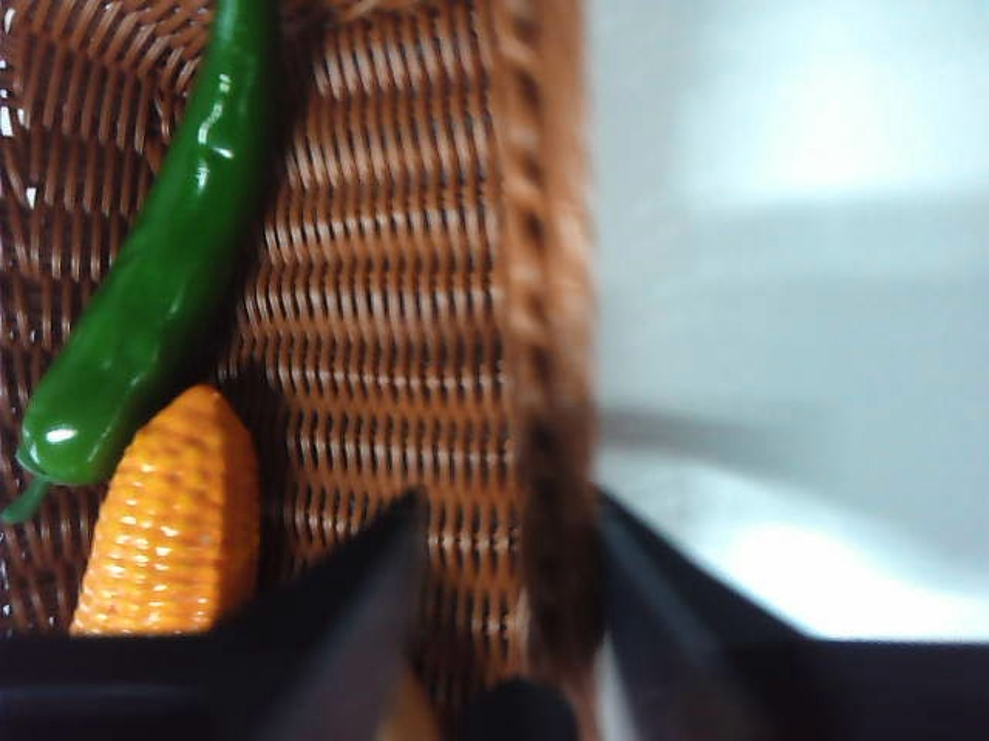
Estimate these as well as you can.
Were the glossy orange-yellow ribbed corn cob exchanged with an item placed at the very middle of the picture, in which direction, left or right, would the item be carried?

left

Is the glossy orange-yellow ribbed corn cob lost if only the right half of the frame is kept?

yes

